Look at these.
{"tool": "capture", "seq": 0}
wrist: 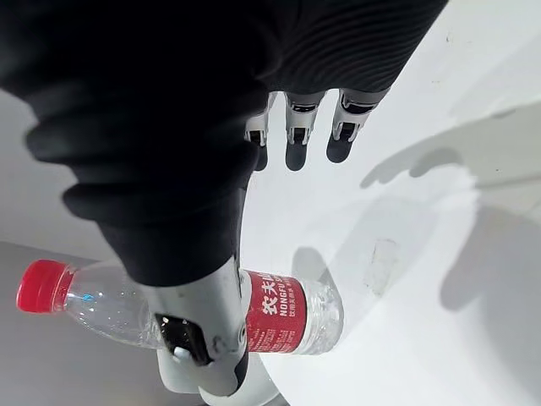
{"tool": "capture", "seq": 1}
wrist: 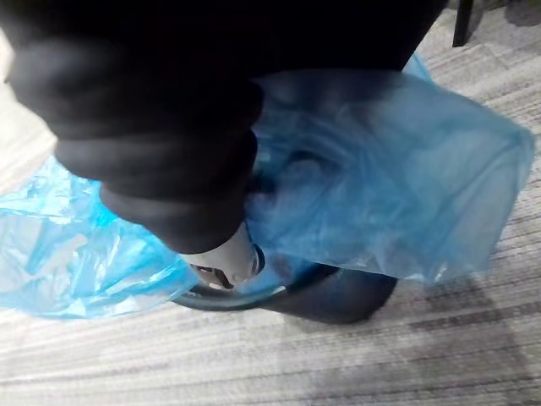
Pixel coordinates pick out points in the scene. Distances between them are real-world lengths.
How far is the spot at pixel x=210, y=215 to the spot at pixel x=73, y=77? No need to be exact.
About 53 millimetres
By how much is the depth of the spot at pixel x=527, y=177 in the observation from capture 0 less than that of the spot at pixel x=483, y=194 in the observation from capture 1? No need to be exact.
57 millimetres
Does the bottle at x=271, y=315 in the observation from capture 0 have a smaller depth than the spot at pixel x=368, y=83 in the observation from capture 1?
No
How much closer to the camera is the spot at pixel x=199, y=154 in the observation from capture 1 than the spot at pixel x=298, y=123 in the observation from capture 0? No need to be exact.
77 millimetres
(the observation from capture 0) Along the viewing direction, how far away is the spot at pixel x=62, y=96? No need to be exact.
About 39 millimetres
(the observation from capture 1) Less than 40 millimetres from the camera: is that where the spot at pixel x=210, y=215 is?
No
